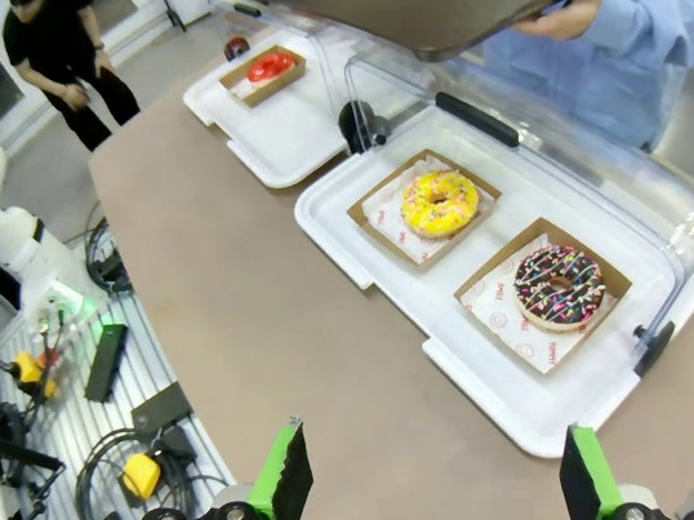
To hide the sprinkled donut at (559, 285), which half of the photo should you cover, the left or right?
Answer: right
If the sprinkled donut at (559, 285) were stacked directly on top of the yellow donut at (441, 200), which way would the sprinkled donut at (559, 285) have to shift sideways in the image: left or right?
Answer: left
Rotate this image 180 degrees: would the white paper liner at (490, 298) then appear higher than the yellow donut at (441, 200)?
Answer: yes
